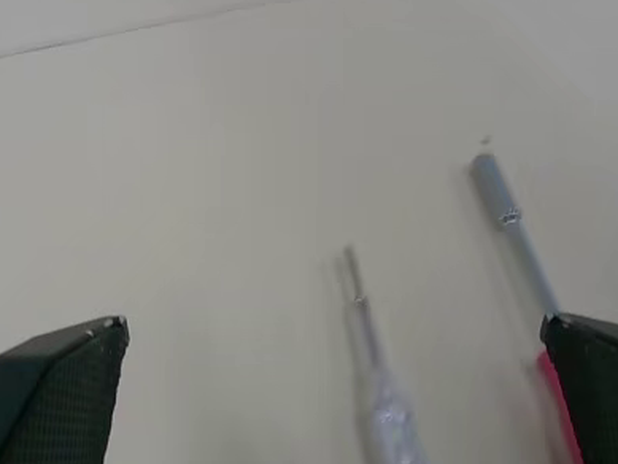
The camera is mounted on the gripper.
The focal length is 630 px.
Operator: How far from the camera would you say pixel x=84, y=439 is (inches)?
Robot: Approximately 3.2 inches.
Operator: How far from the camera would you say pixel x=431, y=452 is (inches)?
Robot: Approximately 7.4 inches.
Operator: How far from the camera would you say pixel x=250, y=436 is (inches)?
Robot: Approximately 7.3 inches.
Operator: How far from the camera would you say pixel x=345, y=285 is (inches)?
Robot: Approximately 8.8 inches.
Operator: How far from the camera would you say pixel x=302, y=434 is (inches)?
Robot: Approximately 7.4 inches.
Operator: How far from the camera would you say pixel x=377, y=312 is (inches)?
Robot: Approximately 8.6 inches.
